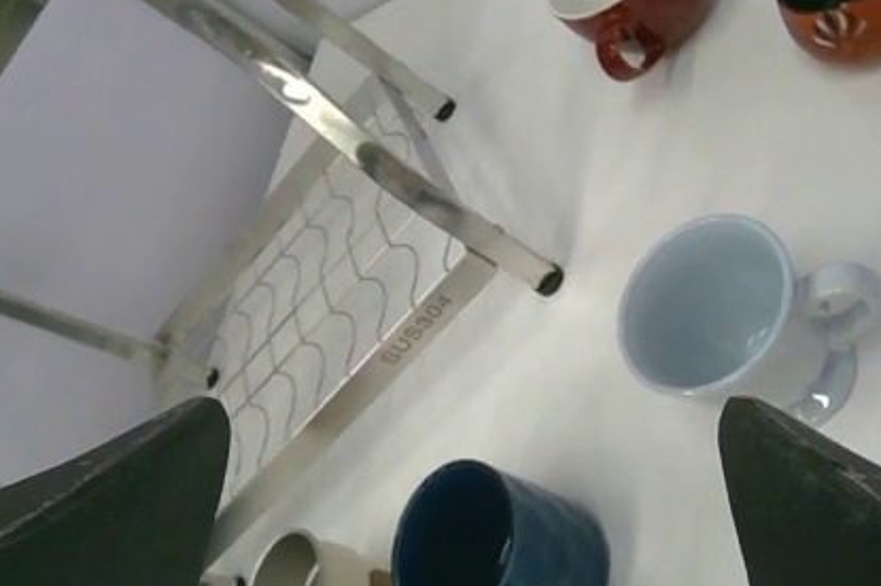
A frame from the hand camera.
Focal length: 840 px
- Please report the distance between the fingertips and the navy cup.
[1] 73.5 centimetres
[2] 119.9 centimetres
[3] 45.0 centimetres
[4] 27.6 centimetres
- [4] 27.6 centimetres
